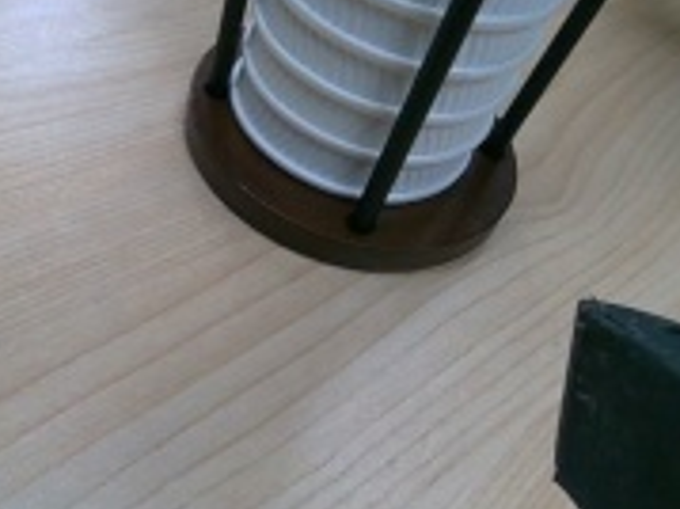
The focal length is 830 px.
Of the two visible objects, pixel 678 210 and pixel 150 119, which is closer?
pixel 150 119

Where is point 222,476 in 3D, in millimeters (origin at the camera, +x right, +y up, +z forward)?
(-27, -51, 186)

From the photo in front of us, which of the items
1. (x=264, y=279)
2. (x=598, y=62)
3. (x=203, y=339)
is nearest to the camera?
(x=203, y=339)

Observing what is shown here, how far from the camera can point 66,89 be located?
0.833 ft

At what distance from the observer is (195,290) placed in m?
0.219

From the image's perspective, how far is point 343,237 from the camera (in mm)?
235

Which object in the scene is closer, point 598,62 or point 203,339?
point 203,339

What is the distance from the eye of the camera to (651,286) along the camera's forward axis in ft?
0.922

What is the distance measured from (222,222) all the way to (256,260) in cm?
1.6

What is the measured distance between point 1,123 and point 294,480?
0.136m

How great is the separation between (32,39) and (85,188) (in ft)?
0.226

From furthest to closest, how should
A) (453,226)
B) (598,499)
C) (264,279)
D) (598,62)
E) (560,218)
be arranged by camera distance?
(598,62)
(560,218)
(453,226)
(264,279)
(598,499)

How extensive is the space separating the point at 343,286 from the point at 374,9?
0.248 ft

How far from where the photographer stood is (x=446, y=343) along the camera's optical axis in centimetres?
23.6

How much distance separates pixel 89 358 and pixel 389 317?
0.279 feet

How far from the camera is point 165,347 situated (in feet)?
0.668

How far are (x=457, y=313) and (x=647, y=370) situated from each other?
0.505ft

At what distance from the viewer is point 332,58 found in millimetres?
216

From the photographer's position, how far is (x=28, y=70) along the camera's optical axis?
25.4 centimetres

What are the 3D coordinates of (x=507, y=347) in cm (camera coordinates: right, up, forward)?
(4.5, -2.6, 24.2)

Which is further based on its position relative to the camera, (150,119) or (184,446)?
(150,119)

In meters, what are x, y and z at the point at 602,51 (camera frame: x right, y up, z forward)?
(0.105, 0.083, 0.372)

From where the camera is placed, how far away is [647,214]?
306mm
